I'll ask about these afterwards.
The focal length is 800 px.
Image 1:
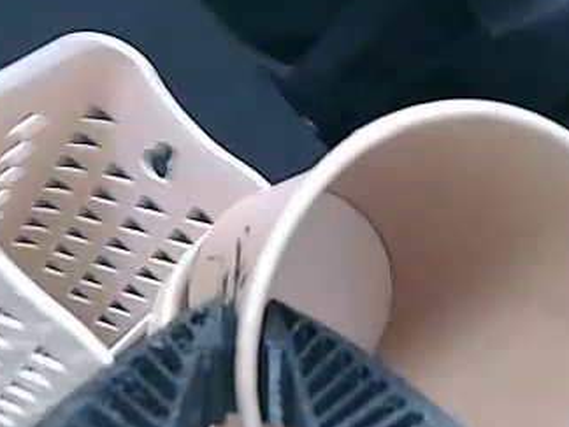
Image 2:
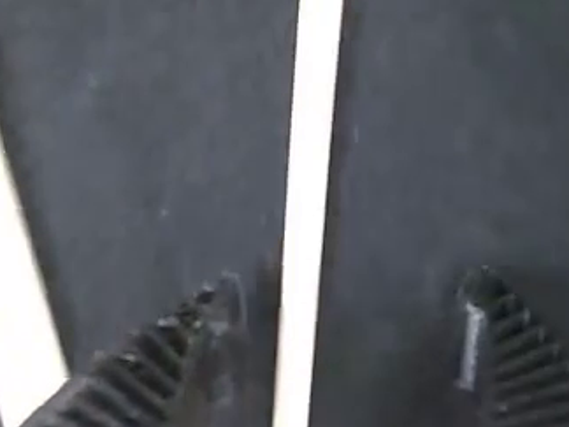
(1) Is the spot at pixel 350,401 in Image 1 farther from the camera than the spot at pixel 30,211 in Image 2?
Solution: no
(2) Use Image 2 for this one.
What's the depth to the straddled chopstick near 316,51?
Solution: 11.8 centimeters
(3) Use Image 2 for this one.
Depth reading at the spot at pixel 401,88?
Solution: 12.1 centimeters
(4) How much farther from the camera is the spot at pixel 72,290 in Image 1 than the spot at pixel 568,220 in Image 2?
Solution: 22.9 centimeters
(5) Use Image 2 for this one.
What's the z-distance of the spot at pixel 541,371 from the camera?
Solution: 10.4 centimeters
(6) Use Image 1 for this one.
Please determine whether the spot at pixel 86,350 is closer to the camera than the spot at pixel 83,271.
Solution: yes
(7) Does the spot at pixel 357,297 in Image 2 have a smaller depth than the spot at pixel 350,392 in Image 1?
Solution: no
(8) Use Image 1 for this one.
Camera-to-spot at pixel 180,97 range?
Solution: 45.1 centimeters
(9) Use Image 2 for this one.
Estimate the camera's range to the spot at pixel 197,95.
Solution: 12.2 centimeters
